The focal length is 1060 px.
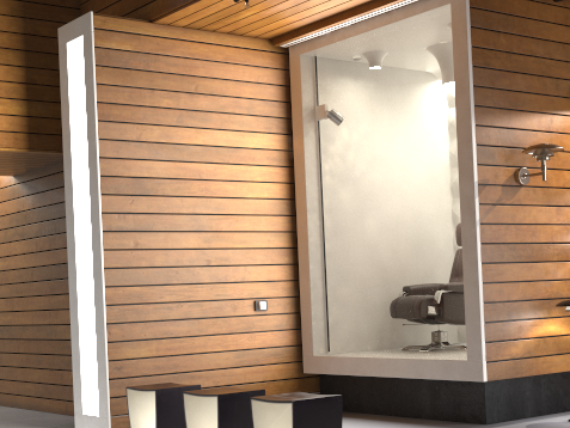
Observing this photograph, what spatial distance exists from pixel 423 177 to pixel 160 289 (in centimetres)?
276

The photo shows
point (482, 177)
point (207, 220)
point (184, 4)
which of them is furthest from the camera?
point (207, 220)

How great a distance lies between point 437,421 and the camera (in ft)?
24.9

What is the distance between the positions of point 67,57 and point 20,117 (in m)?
0.84

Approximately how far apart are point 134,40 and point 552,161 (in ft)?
10.5

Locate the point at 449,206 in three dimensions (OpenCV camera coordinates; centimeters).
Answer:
(150, -7, 959)

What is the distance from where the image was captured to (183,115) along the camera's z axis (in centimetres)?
823

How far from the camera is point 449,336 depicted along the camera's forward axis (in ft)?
31.0

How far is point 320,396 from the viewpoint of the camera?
590 cm

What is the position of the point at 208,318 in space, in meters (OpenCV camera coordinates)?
(-0.59, 0.81, 8.21)

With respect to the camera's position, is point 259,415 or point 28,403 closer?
point 259,415

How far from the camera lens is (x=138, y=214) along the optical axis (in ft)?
26.0

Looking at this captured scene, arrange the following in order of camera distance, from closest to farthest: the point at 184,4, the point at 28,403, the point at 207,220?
the point at 184,4 → the point at 207,220 → the point at 28,403

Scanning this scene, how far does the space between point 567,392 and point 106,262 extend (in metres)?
3.54

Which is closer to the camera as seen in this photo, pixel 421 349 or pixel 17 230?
pixel 421 349

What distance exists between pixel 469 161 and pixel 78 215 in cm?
294

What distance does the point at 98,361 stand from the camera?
774cm

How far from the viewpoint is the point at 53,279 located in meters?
9.55

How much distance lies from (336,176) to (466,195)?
185 centimetres

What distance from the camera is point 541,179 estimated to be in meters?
7.54

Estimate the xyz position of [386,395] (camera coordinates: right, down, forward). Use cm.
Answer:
(79, 140, 809)

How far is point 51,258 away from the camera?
9.56 m

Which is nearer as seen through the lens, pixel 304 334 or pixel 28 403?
pixel 304 334
